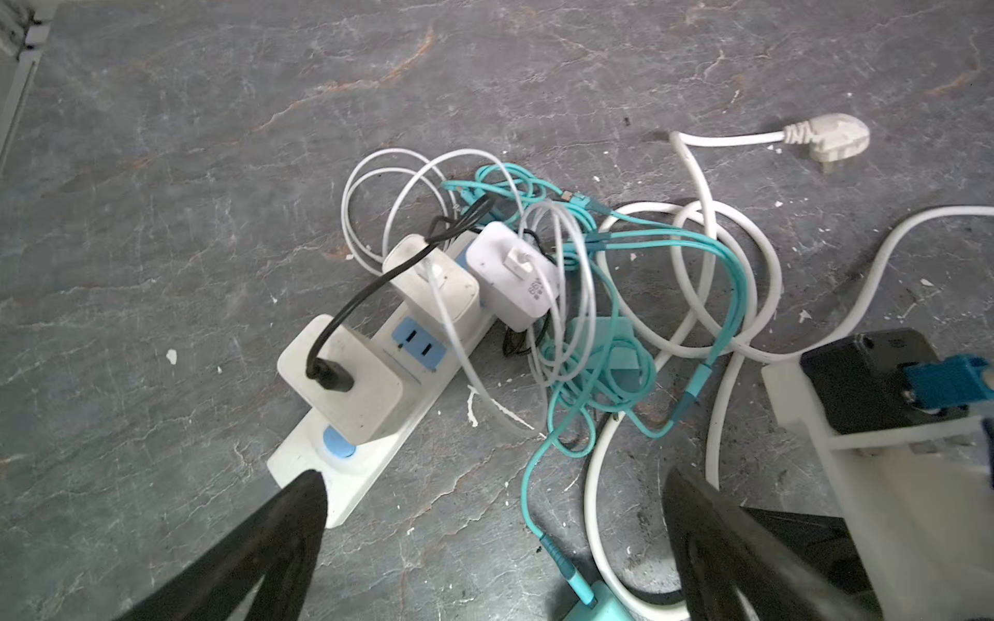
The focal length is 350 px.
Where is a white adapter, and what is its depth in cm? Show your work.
Location: (505, 264)
Edge pixels: (471, 244), (548, 310)
Span in pixels = sqrt((548 - 471)^2 + (310 - 244)^2) = 101 px
True span ≈ 5.0 cm
Depth = focal length * true span / span in pixels = 350 * 5.0 / 101 = 17.3 cm
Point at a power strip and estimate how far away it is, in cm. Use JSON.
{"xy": [350, 475], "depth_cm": 19.3}
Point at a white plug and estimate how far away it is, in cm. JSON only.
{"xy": [836, 134], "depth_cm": 27.2}
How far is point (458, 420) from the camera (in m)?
0.230
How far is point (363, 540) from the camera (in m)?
0.208
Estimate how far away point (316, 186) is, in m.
0.276
